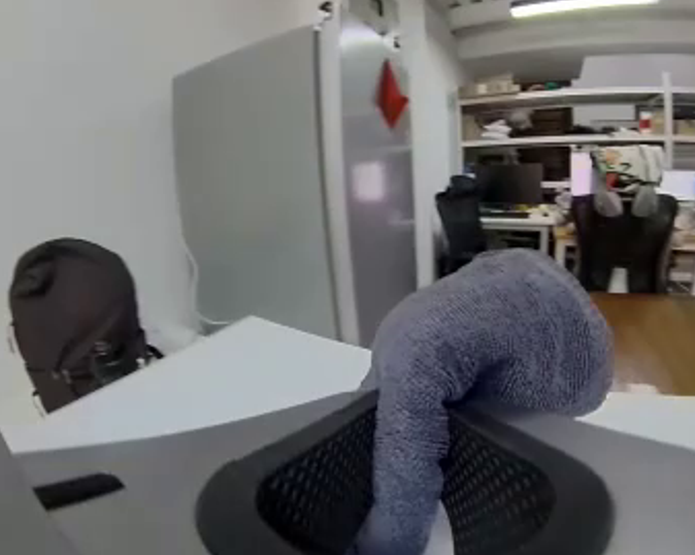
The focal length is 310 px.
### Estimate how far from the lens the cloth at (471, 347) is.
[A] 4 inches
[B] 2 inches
[A] 4 inches

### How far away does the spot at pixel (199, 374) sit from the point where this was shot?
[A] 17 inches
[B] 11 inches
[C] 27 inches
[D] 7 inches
[B] 11 inches

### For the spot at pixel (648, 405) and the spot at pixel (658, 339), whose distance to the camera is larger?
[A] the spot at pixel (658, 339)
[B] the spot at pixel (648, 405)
[A] the spot at pixel (658, 339)

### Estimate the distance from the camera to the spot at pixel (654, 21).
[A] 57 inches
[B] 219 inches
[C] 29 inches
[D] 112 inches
[A] 57 inches

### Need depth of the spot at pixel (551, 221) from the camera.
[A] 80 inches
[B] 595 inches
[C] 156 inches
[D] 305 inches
[A] 80 inches

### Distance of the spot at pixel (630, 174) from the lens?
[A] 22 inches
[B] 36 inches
[B] 36 inches

